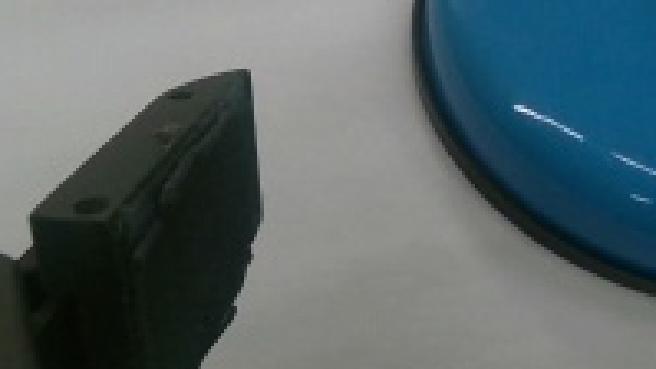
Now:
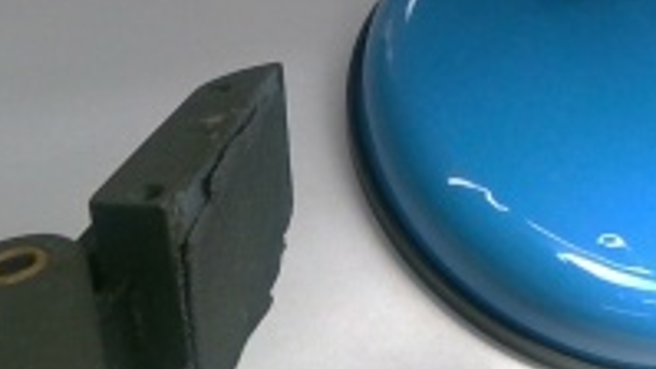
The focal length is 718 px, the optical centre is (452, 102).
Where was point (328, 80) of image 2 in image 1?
[398, 15]
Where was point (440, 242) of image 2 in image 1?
[500, 159]
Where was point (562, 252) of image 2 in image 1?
[619, 169]
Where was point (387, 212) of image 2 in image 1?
[452, 133]
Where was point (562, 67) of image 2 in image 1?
out of view
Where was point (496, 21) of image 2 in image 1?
out of view
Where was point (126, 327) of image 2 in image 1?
on the gripper
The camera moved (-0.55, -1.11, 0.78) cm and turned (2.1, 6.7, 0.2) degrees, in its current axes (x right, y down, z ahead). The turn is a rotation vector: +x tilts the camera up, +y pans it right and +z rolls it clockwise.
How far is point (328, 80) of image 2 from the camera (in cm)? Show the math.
Match in image 1: (398, 15)
Lens distortion: small
Corrected for the turn = (398, 15) rotated by (-2.1, -6.7, -0.2) degrees = (313, 41)
Parallax in y = 41 - 80 = -39 px
Pixels from centre = 41 - 102 = -61 px
Depth = (focal length * move down - pixels from centre * move ahead) / parallax = (718 * (-1.11) - (-61) * 0.78) / (-39) = (-796.98 - (-47.58)) / (-39) = -749.4 / (-39) = 19.2 cm
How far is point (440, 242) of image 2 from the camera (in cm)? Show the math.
Match in image 1: (500, 159)
Lens distortion: small
Corrected for the turn = (500, 159) rotated by (-2.1, -6.7, -0.2) degrees = (416, 186)
Parallax in y = 186 - 242 = -56 px
Pixels from centre = 186 - 102 = 84 px
Depth = (focal length * move down - pixels from centre * move ahead) / parallax = (718 * (-1.11) - 84 * 0.78) / (-56) = (-796.98 - 65.52) / (-56) = -862.5 / (-56) = 15.4 cm
